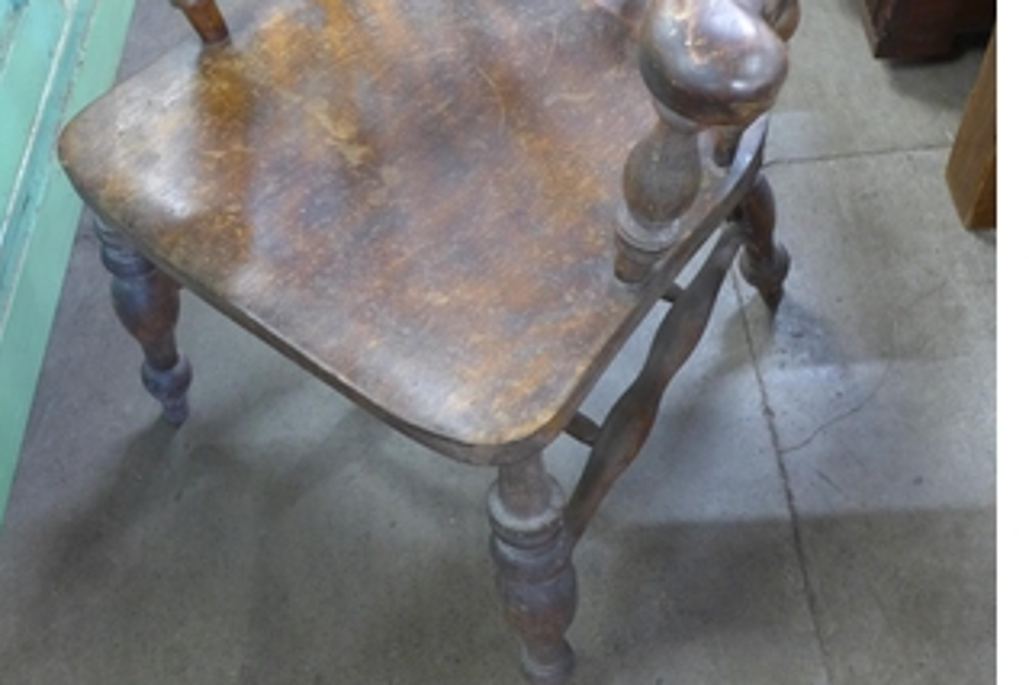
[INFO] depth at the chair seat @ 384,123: 99.5 cm.
